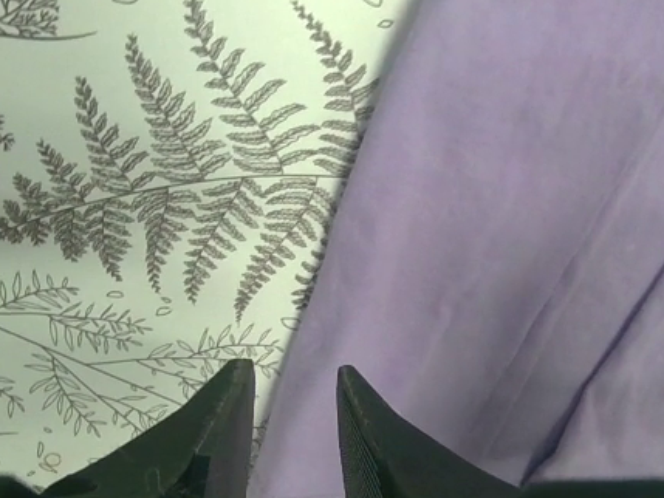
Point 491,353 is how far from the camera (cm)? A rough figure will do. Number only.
25
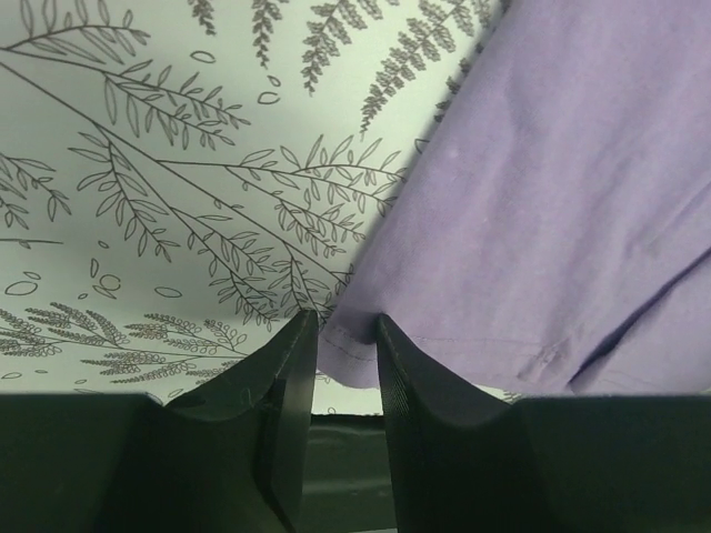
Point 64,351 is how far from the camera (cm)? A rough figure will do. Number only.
14
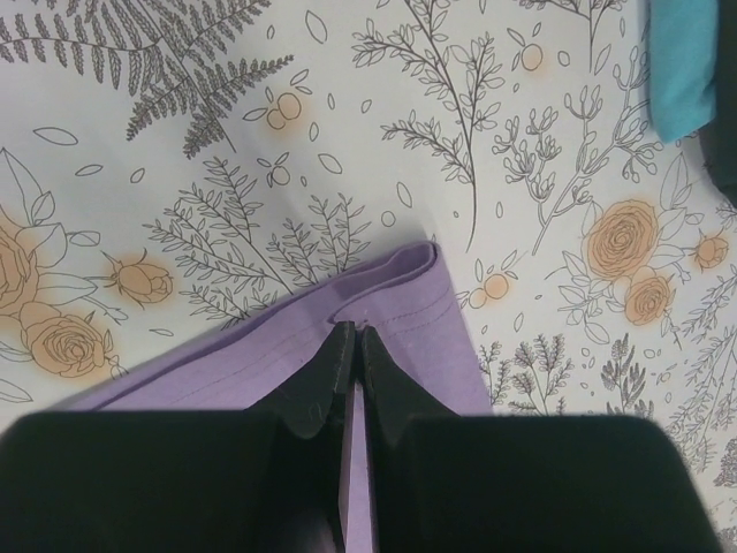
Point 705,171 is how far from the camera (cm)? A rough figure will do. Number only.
21
